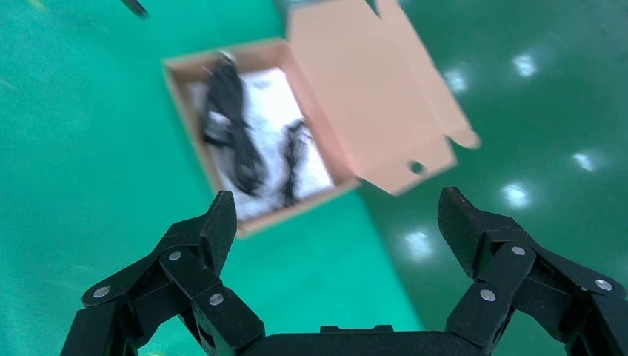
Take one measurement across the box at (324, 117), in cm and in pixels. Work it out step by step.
True size ≈ 26.5 cm
Opposite edges: (288, 25), (353, 188)
Apparent size = √((353 − 288)² + (188 − 25)²) = 175 px
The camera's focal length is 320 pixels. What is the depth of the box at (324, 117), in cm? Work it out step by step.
Depth = focal length × true size / apparent size = 320 × 26.5 / 175 = 48.5 cm
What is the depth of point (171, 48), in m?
0.478
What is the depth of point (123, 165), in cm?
40.5
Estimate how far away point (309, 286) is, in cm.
43.9
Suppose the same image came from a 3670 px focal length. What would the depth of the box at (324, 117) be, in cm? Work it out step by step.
Depth = focal length × true size / apparent size = 3670 × 26.5 / 175 = 555.7 cm
